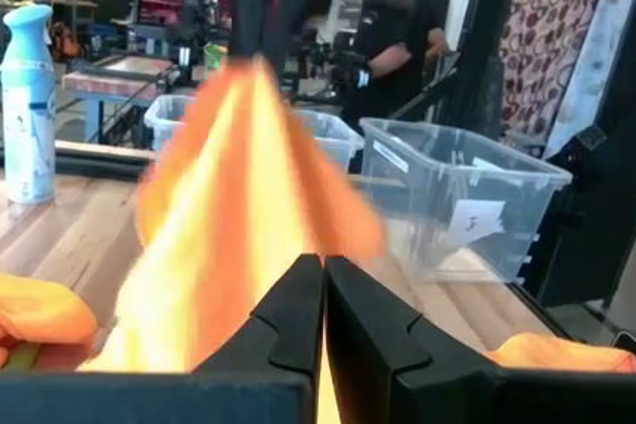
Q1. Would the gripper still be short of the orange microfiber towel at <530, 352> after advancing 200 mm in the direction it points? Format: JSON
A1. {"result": true}

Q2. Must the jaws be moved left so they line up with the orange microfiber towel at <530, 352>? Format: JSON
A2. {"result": false}

